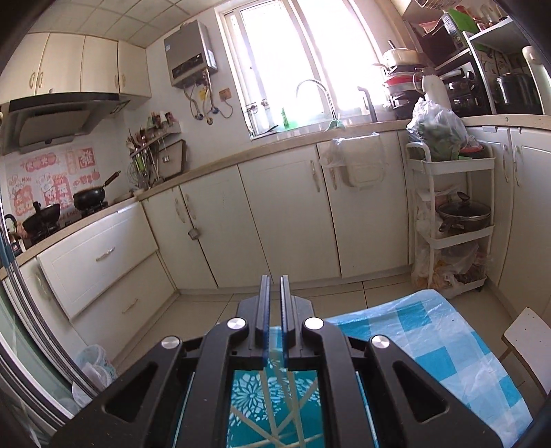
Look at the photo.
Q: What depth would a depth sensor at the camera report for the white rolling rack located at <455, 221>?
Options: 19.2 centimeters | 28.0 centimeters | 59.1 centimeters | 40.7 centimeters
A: 59.1 centimeters
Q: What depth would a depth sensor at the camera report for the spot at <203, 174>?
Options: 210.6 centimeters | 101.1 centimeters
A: 101.1 centimeters
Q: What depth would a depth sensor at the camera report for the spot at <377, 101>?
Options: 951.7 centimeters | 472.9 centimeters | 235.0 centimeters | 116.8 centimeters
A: 116.8 centimeters
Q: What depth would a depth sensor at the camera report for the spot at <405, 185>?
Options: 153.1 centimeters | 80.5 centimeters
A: 80.5 centimeters
